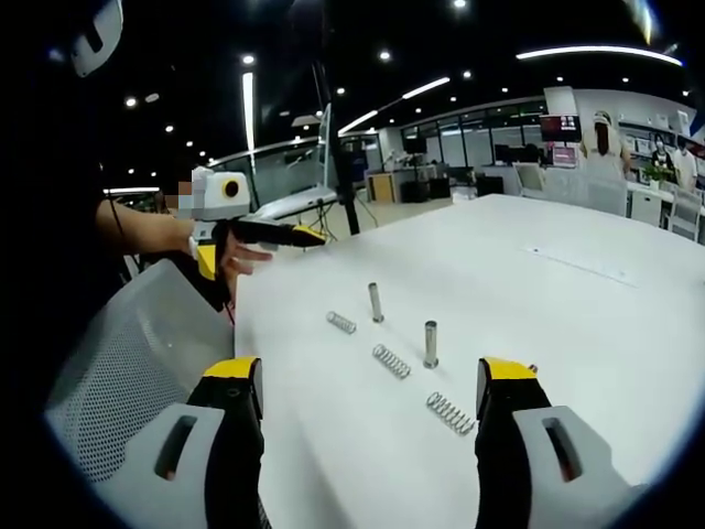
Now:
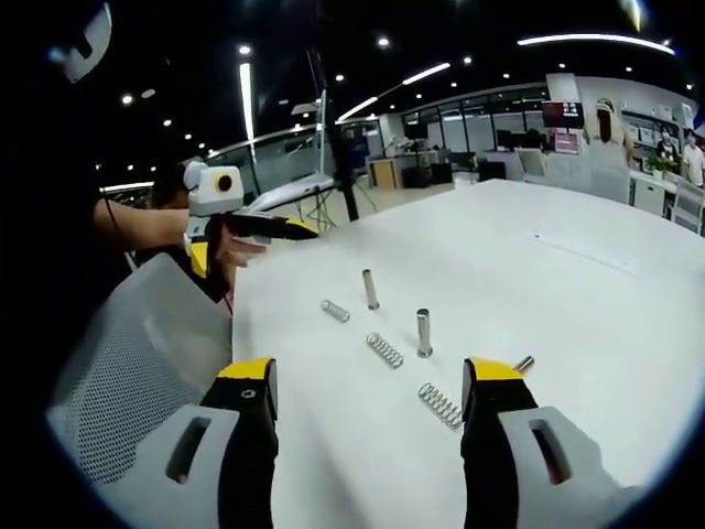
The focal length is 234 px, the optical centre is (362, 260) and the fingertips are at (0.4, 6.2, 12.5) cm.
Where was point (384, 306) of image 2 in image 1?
[389, 319]
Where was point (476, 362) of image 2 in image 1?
[491, 361]
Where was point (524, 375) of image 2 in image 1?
[536, 376]
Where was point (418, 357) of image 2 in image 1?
[424, 368]
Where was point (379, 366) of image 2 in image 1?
[386, 377]
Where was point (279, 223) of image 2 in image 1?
[286, 230]
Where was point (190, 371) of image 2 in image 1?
[189, 378]
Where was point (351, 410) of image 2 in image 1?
[359, 420]
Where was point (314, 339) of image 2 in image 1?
[320, 350]
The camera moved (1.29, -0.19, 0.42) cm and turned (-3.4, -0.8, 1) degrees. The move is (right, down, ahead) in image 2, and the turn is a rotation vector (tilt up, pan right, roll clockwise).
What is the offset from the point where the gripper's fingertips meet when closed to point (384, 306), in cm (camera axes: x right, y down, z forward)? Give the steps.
Match in image 1: (389, 319)
Lens distortion: small
Without the rotation = (389, 319) rotated by (3.4, 0.8, -1) degrees = (393, 304)
Parallax in x = 393 - 384 = 9 px, too small to triangulate
Depth ~ 32.3 cm
Right of the camera ~ 3.2 cm
Down from the camera ~ 6.5 cm
From the fingertips = (right, down, depth) - fingertips = (3.2, 6.5, 32.3) - (0.4, 6.2, 12.5) = (2.8, 0.3, 19.8) cm
If I closed now, would that point be between the fingertips? no
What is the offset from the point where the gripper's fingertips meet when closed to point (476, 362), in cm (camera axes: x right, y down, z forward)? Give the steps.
Match in image 1: (491, 361)
Lens distortion: too large to triangulate
Depth ~ 13.5 cm
Right of the camera ~ 7.8 cm
Down from the camera ~ 6.9 cm
From the fingertips = (right, down, depth) - fingertips = (7.8, 6.9, 13.5) - (0.4, 6.2, 12.5) = (7.4, 0.7, 1.0) cm
If I closed now, would that point be between the fingertips? no
